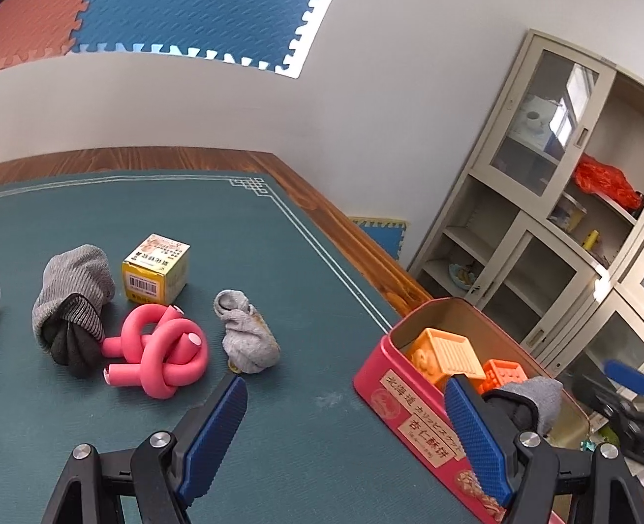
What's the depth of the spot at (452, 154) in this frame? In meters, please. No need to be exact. Somewhere near 1.21 m.
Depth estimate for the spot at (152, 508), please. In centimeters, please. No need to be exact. The camera is 4 cm from the spot at (152, 508).
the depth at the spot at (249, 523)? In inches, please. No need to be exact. Around 5 in.
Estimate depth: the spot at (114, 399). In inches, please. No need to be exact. Estimated at 6 in.
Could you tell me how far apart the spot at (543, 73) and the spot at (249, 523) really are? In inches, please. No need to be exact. Close to 67 in.
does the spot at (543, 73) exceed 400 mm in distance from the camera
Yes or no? yes
